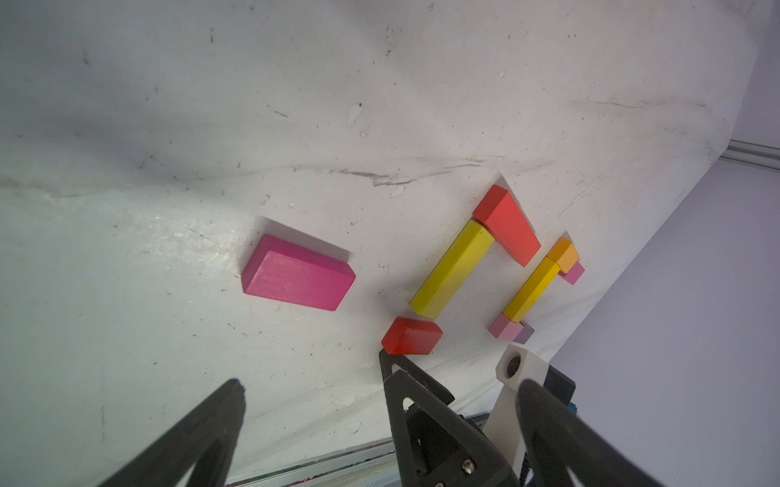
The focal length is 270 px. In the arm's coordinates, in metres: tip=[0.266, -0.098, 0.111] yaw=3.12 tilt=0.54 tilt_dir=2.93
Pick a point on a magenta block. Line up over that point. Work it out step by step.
Magenta block: pixel (297, 273)
Where the gripper would land: (310, 265)
Offset right in the image: about -0.008 m
Offset up in the image: about -0.003 m
Image right, in the arm's axes = (cos(yaw), sin(yaw)) = (cos(3.12), sin(3.12)) = (-1.000, 0.022)
Image up, in the arm's axes = (-sin(yaw), cos(yaw)) = (-0.022, -1.000)
Move = offset right * image right + offset up * image up = -0.008 * (-1.000, 0.022) + (-0.003) * (-0.022, -1.000) = (0.008, 0.003) m
New position = tip + move = (0.266, -0.098) + (0.008, 0.003) = (0.274, -0.095) m
Length of the move = sqrt(0.008^2 + 0.003^2) = 0.009 m
Already lined up (within 0.02 m)? 0.009 < 0.02, so yes
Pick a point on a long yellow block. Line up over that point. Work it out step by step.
Long yellow block: pixel (451, 267)
Where the gripper would land: (310, 265)
Offset right in the image: about 0.115 m
Offset up in the image: about -0.049 m
Image right, in the arm's axes = (cos(yaw), sin(yaw)) = (cos(3.12), sin(3.12)) = (-1.000, 0.022)
Image up, in the arm's axes = (-sin(yaw), cos(yaw)) = (-0.022, -1.000)
Move = offset right * image right + offset up * image up = 0.115 * (-1.000, 0.022) + (-0.049) * (-0.022, -1.000) = (-0.114, 0.052) m
New position = tip + move = (0.266, -0.098) + (-0.114, 0.052) = (0.152, -0.046) m
Length of the move = sqrt((-0.114)^2 + 0.052^2) = 0.125 m
Already lined up (within 0.02 m)? 0.125 >= 0.02, so no
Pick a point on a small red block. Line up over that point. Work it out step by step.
Small red block: pixel (412, 336)
Where the gripper would land: (310, 265)
Offset right in the image: about 0.079 m
Offset up in the image: about -0.110 m
Image right, in the arm's axes = (cos(yaw), sin(yaw)) = (cos(3.12), sin(3.12)) = (-1.000, 0.022)
Image up, in the arm's axes = (-sin(yaw), cos(yaw)) = (-0.022, -1.000)
Move = offset right * image right + offset up * image up = 0.079 * (-1.000, 0.022) + (-0.110) * (-0.022, -1.000) = (-0.077, 0.112) m
New position = tip + move = (0.266, -0.098) + (-0.077, 0.112) = (0.189, 0.014) m
Length of the move = sqrt((-0.077)^2 + 0.112^2) = 0.136 m
Already lined up (within 0.02 m)? 0.136 >= 0.02, so no
